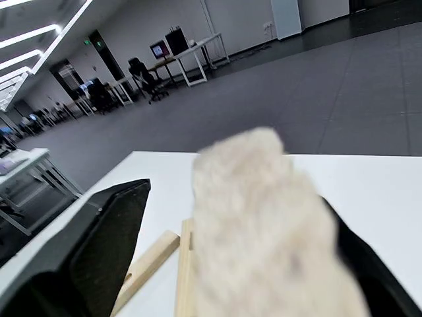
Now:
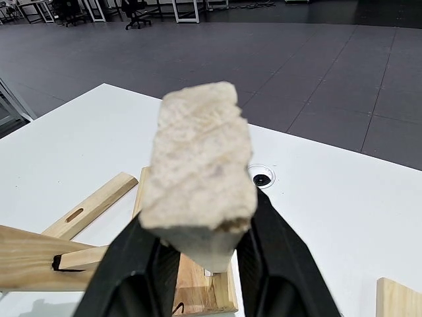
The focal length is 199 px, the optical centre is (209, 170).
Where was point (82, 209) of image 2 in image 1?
[130, 274]
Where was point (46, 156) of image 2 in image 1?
hidden
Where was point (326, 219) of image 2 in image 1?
[390, 242]
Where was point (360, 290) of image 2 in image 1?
out of view
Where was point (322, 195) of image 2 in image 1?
[375, 214]
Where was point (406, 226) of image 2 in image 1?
out of view
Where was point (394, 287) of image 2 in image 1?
out of view
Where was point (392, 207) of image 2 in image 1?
out of view
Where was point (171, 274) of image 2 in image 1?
on the gripper
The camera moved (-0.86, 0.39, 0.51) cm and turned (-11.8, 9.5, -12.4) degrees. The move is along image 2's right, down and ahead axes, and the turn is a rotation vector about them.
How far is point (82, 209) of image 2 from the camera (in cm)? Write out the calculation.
Match in image 1: (130, 274)
Lens distortion: small
Corrected for the turn = (130, 274) rotated by (11.8, -9.5, 12.4) degrees = (80, 211)
Parallax in x = 80 - 82 = -2 px, too small to triangulate
Depth ≈ 32.9 cm
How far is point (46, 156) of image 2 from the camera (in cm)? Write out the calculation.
Match in image 1: hidden, so can't triangulate
Depth ≈ 46.9 cm
